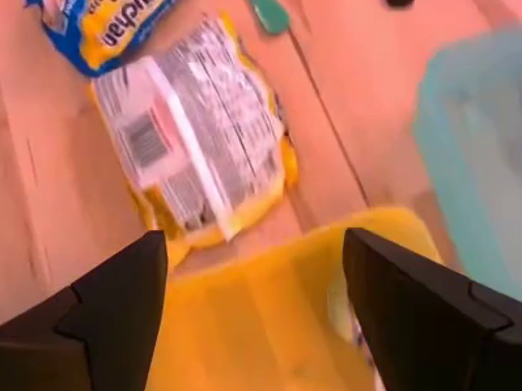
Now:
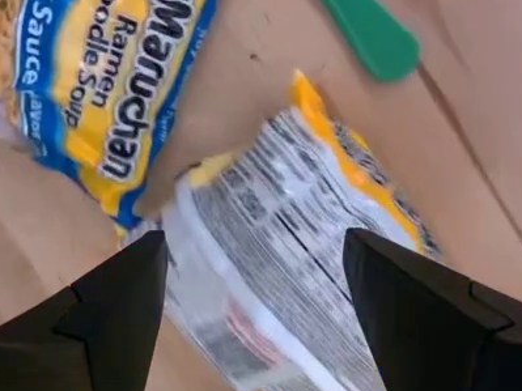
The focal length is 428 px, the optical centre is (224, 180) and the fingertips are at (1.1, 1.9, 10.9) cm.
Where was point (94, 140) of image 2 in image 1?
[101, 21]
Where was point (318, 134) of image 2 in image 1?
[228, 32]
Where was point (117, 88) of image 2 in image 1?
out of view
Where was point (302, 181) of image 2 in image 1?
[214, 45]
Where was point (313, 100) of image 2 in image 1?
[230, 19]
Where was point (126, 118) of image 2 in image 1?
[124, 13]
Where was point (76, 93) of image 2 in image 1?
out of view
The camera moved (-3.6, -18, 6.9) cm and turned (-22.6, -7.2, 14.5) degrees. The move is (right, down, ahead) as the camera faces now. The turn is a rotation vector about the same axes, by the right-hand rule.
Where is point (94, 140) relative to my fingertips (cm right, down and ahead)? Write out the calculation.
Match in image 1: (101, 21)
Lens distortion: small
Corrected for the turn = (101, 21) rotated by (22.6, 7.2, -14.5) degrees = (67, -162)
Disparity in y = -162 - 140 = -302 px
Pixels from centre = -162 - 180 = -342 px
Depth = (focal length * move down - pixels from centre * move ahead) / disparity = (428 * (-18) - (-342) * 6.9) / (-302) = (-7704 - (-2359.8)) / (-302) = -5344.2 / (-302) = 17.7 cm
Right of the camera = (x - centre x) * depth / focal length = (94 - 224) * 17.7 / 428 = -5.4 cm
Down from the camera = (y - centre y) * depth / focal length = (140 - 180) * 17.7 / 428 = -1.7 cm
From the fingertips = (right, down, depth) - fingertips = (-5.4, -1.7, 17.7) - (1.1, 1.9, 10.9) = (-6.5, -3.6, 6.8) cm
If I closed now, would that point be between the fingertips? no
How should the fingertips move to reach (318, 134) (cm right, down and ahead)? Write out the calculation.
Match in image 1: (228, 32)
Lens distortion: small
Corrected for the turn = (228, 32) rotated by (22.6, 7.2, -14.5) degrees = (218, -203)
Disparity in y = -203 - 134 = -337 px
Pixels from centre = -203 - 180 = -383 px
Depth = (focal length * move down - pixels from centre * move ahead) / disparity = (428 * (-18) - (-383) * 6.9) / (-337) = (-7704 - (-2642.7)) / (-337) = -5061.3 / (-337) = 15.0 cm
Right of the camera = (x - centre x) * depth / focal length = (318 - 224) * 15.0 / 428 = 3.3 cm
Down from the camera = (y - centre y) * depth / focal length = (134 - 180) * 15.0 / 428 = -1.6 cm
From the fingertips = (right, down, depth) - fingertips = (3.3, -1.6, 15.0) - (1.1, 1.9, 10.9) = (2.2, -3.5, 4.1) cm
If I closed now, would that point be between the fingertips? no
